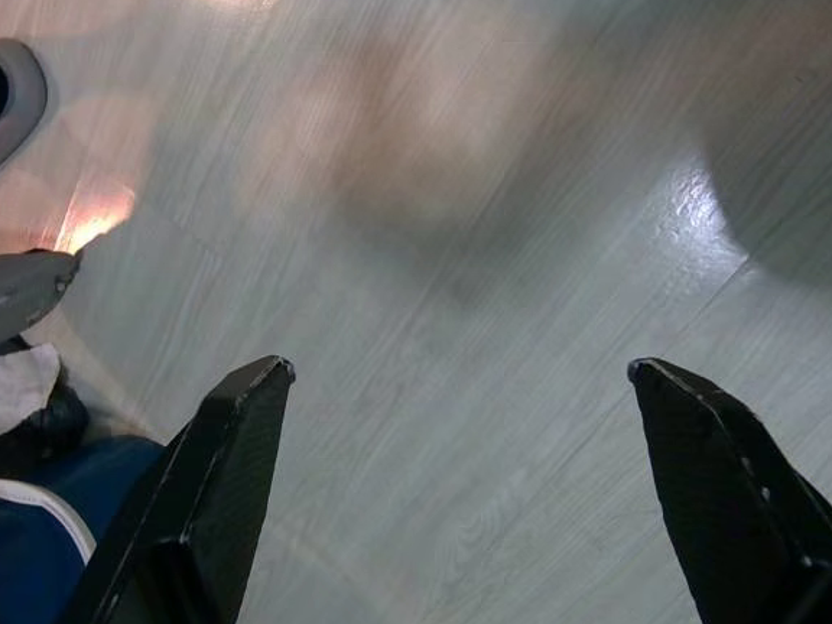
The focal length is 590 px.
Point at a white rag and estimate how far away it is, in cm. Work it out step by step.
Location: (9, 386)
Edges: (3, 356), (19, 420)
Span in pixels = √((19 − 3)² + (420 − 356)²) = 66 px
True span ≈ 7.2 cm
Distance from the camera = focal length × true span ÷ span in pixels = 590 × 7.2 ÷ 66 = 64.4 cm
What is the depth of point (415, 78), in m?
0.475
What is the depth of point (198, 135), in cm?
53.9
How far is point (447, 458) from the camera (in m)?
0.535
